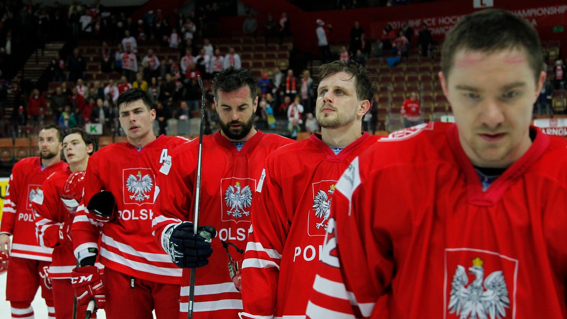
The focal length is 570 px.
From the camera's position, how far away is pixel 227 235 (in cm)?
300

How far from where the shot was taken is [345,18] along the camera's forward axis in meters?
18.3

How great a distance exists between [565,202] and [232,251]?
205 cm

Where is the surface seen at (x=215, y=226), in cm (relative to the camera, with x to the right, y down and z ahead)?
(-36, 35, 301)

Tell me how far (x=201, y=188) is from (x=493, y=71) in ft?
6.79

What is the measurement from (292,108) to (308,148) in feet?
31.8

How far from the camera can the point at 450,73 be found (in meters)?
1.26

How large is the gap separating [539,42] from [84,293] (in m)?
2.89

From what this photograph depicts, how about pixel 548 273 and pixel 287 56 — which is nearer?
pixel 548 273

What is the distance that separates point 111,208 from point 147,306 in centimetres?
63

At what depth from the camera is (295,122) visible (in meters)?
11.4

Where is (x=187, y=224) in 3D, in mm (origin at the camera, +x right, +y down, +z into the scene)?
(-447, 306, 2658)

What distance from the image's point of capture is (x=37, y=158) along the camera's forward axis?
5.10m

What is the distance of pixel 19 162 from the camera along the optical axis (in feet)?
16.9

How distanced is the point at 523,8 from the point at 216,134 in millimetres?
15947

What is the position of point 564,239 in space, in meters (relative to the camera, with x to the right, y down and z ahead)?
(0.56, 0.16, 1.13)

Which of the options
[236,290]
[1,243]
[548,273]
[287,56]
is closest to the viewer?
[548,273]

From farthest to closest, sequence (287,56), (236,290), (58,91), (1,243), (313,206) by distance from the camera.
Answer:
1. (287,56)
2. (58,91)
3. (1,243)
4. (236,290)
5. (313,206)

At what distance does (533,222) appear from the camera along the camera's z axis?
116 cm

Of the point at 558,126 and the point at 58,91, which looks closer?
the point at 558,126

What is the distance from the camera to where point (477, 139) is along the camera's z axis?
1.21m

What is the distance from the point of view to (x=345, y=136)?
8.09 feet

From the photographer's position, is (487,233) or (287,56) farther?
(287,56)
